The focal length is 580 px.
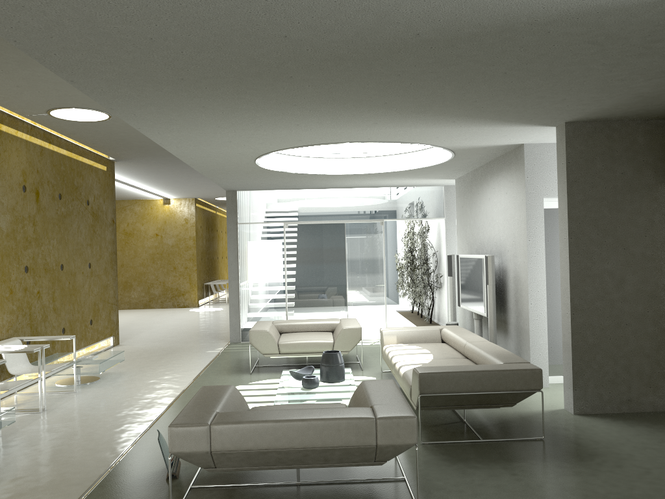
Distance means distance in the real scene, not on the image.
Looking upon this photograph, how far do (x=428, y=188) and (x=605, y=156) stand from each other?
16.7 ft

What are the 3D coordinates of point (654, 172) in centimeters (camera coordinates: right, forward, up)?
(299, 534, 71)

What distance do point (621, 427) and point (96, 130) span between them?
279 inches

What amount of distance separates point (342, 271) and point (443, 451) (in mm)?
5960

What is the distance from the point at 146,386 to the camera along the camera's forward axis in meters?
6.97

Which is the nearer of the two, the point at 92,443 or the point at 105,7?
the point at 105,7

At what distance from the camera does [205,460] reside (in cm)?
346

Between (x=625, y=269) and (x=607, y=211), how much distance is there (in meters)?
0.56

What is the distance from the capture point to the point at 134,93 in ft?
13.2

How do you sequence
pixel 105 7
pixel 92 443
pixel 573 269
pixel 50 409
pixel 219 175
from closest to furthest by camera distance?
pixel 105 7 → pixel 92 443 → pixel 573 269 → pixel 50 409 → pixel 219 175

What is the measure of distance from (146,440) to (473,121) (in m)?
4.00

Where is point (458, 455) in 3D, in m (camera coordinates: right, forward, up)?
(0.95, 4.34, -1.56)

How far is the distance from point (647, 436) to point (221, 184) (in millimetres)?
6827

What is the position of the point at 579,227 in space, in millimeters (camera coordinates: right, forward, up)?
(2284, 5324, 207)

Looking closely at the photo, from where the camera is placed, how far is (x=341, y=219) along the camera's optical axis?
33.8 ft

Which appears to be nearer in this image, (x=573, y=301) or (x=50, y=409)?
(x=573, y=301)

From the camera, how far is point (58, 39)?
2.99 meters

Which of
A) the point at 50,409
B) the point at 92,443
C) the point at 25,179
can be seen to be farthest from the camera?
the point at 25,179

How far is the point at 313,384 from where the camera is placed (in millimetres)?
5710

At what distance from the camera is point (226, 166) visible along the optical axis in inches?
291

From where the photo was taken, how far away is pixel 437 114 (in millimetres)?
4860

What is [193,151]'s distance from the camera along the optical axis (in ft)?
20.6

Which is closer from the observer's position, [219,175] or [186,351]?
[219,175]
